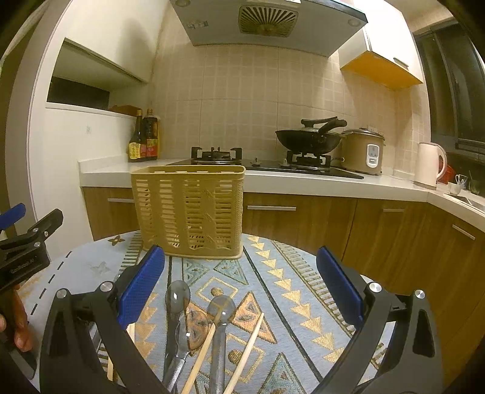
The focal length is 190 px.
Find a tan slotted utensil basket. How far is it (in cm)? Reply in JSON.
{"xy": [189, 208], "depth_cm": 27.7}
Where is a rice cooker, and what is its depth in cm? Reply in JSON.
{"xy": [362, 147], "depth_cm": 81.8}
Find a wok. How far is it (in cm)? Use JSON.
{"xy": [307, 140], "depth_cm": 71.2}
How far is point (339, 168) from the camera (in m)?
0.97
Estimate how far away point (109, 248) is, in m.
0.30
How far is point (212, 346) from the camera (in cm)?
14.8
